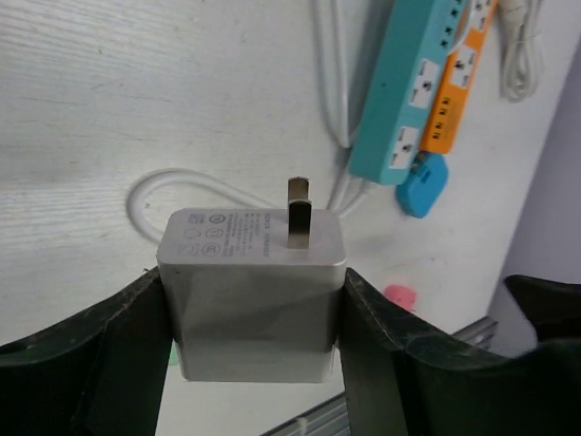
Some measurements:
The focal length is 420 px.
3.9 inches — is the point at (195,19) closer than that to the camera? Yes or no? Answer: no
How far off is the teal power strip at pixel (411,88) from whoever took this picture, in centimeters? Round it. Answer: 31 centimeters from the camera.
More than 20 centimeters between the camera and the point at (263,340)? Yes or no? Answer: no
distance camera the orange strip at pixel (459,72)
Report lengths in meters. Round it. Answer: Depth: 0.38 meters.
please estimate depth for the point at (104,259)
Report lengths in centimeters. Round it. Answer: It's about 24 centimeters away.
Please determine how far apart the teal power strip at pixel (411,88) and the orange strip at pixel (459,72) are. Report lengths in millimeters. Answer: roughly 99 millimeters
